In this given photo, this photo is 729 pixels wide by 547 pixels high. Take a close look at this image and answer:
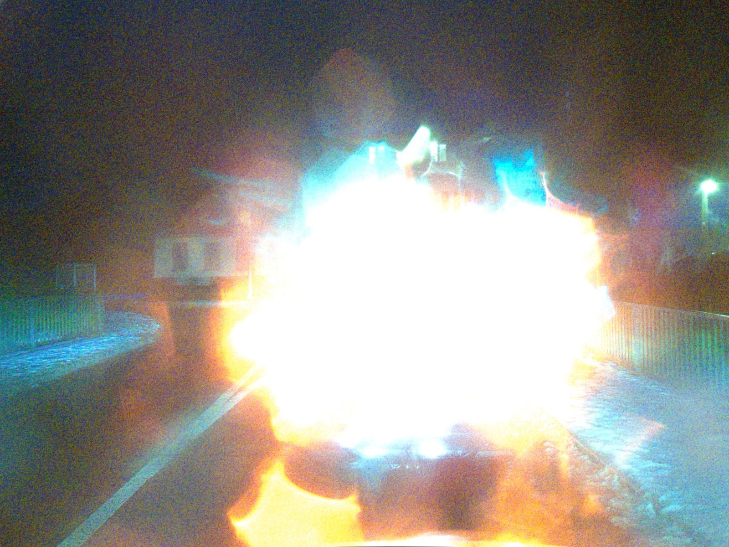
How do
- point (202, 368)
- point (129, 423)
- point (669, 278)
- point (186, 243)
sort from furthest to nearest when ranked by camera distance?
1. point (186, 243)
2. point (669, 278)
3. point (202, 368)
4. point (129, 423)

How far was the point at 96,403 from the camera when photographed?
29.6ft

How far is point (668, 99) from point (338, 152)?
39109 millimetres

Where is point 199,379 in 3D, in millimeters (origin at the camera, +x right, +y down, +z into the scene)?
(-2344, 1437, 10566)

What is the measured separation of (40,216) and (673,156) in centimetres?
5937

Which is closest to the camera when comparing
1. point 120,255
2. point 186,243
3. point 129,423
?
point 129,423

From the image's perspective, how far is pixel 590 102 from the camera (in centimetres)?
1252

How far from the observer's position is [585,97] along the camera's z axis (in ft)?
40.8

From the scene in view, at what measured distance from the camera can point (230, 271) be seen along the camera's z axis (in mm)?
50286

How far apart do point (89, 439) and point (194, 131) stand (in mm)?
65198

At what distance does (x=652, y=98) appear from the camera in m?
12.7

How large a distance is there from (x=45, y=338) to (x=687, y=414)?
11338 millimetres

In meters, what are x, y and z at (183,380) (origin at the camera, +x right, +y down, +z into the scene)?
(-2.58, 1.45, 10.60)

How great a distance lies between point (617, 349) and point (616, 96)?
13.8 feet

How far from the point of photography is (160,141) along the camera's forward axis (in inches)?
2649

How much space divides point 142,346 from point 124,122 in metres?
64.7

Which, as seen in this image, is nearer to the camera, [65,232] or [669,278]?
[669,278]

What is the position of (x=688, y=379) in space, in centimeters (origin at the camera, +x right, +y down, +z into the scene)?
(381, 119, 853)

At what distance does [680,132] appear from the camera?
15166 mm

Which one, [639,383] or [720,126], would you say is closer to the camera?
[639,383]

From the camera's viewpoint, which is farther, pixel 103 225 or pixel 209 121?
pixel 209 121

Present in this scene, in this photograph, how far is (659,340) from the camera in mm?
9428

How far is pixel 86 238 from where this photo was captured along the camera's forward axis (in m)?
63.1
